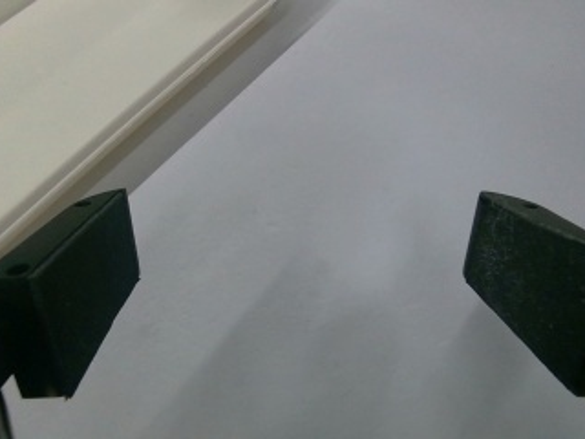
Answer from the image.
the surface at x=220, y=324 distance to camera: 13.6 cm
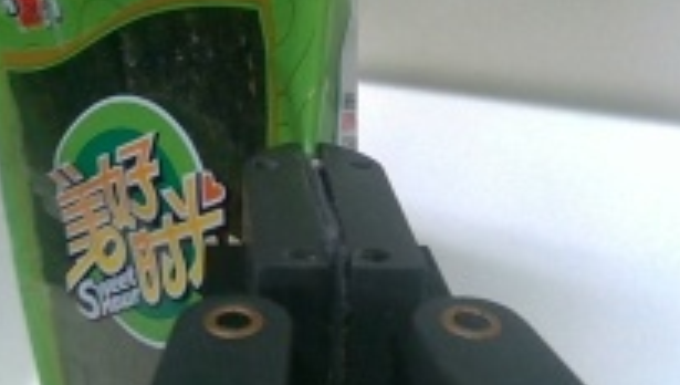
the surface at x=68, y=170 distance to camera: 14.7 cm
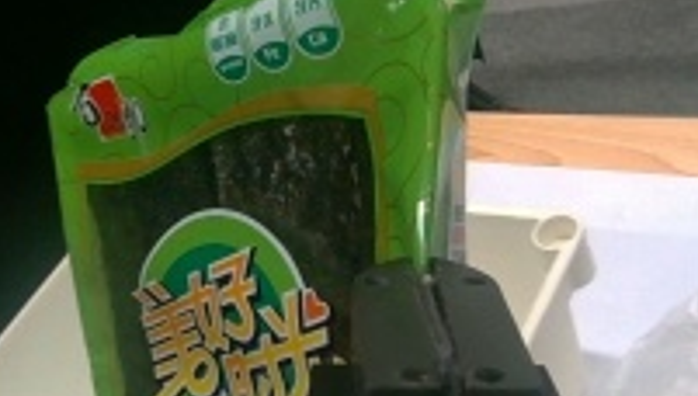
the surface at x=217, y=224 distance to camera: 13.9 cm
